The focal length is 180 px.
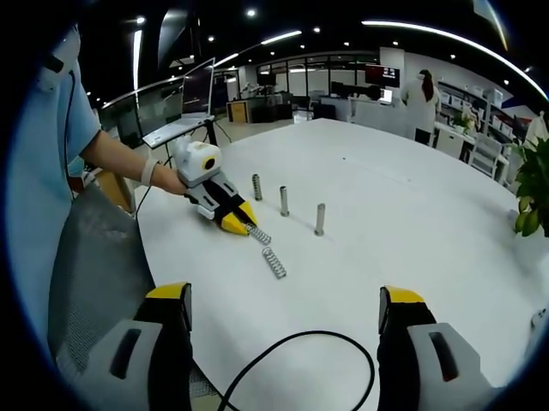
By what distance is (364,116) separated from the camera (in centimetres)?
102.6

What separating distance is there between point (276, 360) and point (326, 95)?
550.5 centimetres

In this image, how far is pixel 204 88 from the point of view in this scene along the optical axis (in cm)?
53.0

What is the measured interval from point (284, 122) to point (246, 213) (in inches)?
185.30

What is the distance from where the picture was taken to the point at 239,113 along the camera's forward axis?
4.530 metres

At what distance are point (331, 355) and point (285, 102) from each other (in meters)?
5.731

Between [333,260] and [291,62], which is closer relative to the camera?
[333,260]

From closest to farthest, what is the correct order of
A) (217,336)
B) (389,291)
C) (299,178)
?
(389,291), (217,336), (299,178)

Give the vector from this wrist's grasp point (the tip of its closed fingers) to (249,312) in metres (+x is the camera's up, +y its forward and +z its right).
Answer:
(-0.067, 0.072, -0.045)

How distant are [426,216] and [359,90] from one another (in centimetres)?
536.4

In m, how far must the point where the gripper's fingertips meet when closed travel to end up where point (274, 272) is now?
0.123

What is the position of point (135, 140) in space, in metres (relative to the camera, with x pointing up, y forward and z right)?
(2.184, 4.079, -4.642)

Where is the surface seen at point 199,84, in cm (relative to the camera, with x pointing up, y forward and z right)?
(50.3, 54.7, -33.2)

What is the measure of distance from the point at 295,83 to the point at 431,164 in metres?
5.820

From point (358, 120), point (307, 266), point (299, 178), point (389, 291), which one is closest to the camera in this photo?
point (389, 291)

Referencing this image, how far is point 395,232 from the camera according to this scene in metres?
0.283

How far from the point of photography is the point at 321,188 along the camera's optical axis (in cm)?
40.9

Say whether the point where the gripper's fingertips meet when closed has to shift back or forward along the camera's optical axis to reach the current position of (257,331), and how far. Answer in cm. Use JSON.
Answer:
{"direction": "forward", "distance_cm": 5.1}

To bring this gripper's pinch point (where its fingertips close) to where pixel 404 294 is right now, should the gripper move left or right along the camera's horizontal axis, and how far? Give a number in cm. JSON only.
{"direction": "right", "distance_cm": 7.1}

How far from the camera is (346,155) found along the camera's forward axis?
568 millimetres

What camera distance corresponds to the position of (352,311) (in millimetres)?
187

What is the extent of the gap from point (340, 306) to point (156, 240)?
1.150ft

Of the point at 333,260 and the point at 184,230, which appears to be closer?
the point at 333,260

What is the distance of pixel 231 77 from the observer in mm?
4589

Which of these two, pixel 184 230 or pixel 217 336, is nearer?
pixel 217 336

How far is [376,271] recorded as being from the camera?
0.749 ft

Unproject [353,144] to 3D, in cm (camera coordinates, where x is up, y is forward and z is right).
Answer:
(26.5, 66.6, 29.1)
